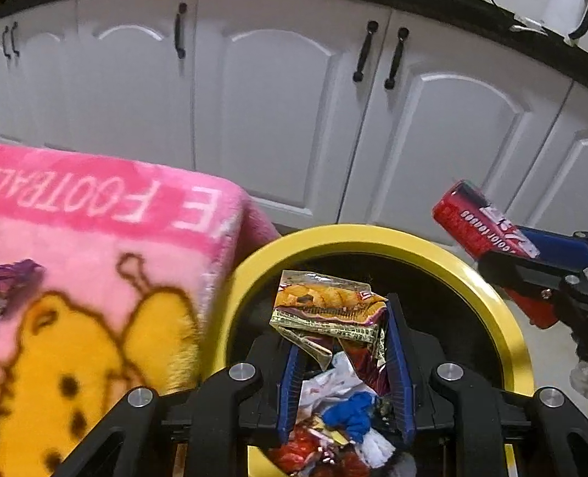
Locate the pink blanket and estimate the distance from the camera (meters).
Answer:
(68, 221), 0.230 meters

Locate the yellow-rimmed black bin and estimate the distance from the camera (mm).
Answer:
[507,319], 257 mm

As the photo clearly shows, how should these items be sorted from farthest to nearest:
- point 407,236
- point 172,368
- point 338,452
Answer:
point 338,452, point 407,236, point 172,368

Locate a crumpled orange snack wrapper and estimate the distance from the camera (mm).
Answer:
(329, 308), 103 mm

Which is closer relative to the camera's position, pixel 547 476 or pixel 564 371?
pixel 547 476

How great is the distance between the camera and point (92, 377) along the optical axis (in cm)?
15.2

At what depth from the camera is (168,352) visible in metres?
0.174

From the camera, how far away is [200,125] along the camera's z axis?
75.8 centimetres

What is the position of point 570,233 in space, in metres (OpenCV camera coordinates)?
(0.719, -0.007, 0.669)

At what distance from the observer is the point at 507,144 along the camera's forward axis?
1.917ft

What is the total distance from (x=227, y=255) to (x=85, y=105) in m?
0.877

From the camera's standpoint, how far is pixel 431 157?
25.97 inches

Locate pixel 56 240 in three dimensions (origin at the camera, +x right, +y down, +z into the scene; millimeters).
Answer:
(-185, 3, 215)

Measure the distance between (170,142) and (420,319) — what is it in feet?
2.426

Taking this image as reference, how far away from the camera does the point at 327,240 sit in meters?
0.316

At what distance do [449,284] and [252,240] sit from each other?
19.7cm

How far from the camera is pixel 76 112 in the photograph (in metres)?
0.821

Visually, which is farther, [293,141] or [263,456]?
[293,141]

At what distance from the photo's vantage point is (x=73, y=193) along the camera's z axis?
254 mm

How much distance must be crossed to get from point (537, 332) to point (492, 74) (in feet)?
2.642
